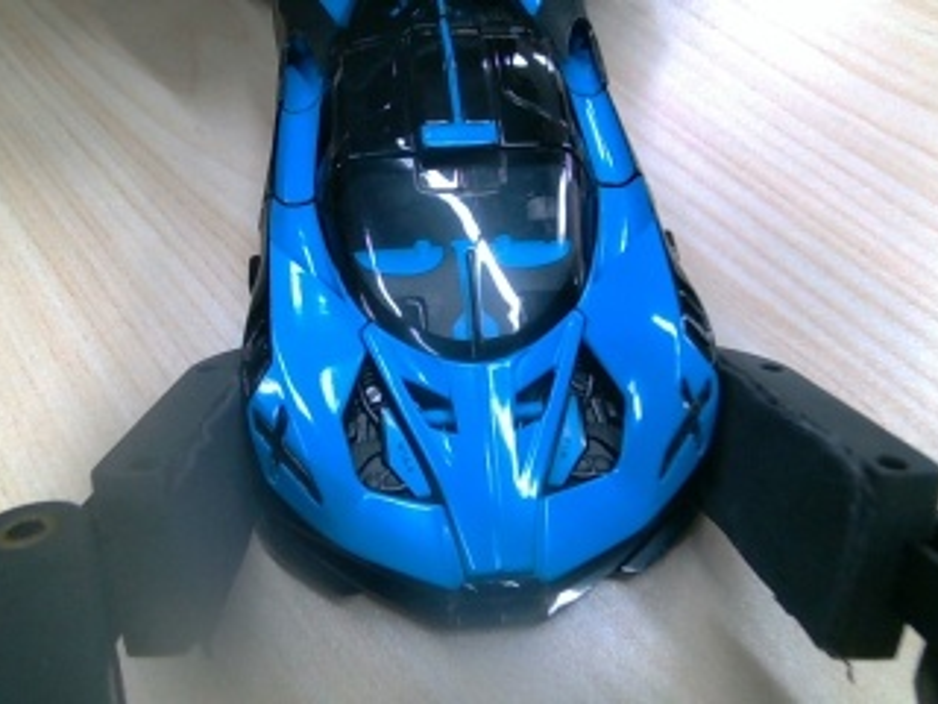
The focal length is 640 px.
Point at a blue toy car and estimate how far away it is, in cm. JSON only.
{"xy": [482, 376], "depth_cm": 8.0}
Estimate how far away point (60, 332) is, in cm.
12.0
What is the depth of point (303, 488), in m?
0.075
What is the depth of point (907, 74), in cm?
15.5
